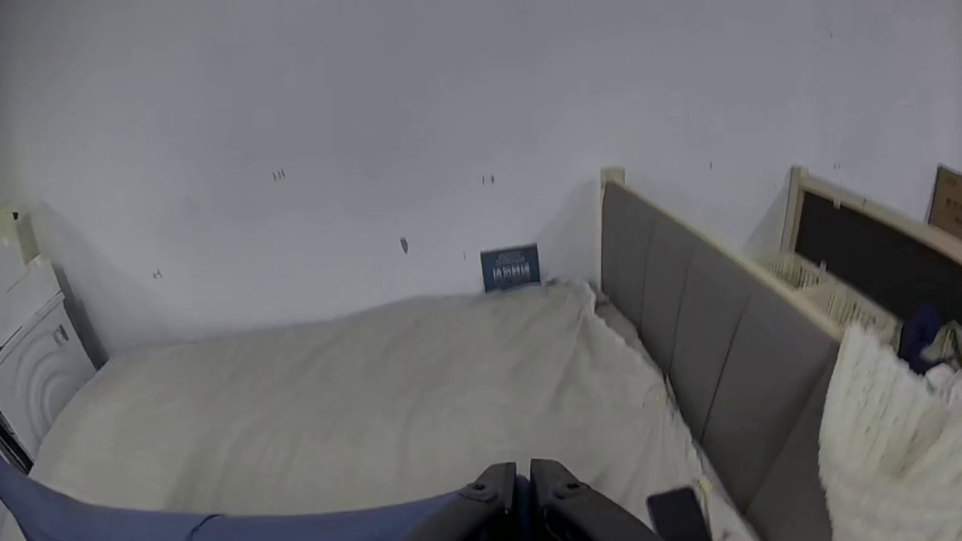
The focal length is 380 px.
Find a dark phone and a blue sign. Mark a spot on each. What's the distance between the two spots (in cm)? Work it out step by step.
Dark phone: at (675, 512), depth ≈ 48.0 cm
Blue sign: at (515, 266), depth ≈ 117.8 cm
Offset in the image plane ≈ 49.6 cm
Depth offset = 117.8 - 48.0 = 69.8 cm
Distance = sqrt(offset in the image plane^2 + depth offset^2) = sqrt(49.6^2 + 69.8^2) = 85.6 cm
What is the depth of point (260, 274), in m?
1.019
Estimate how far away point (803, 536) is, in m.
0.322
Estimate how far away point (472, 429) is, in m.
0.667
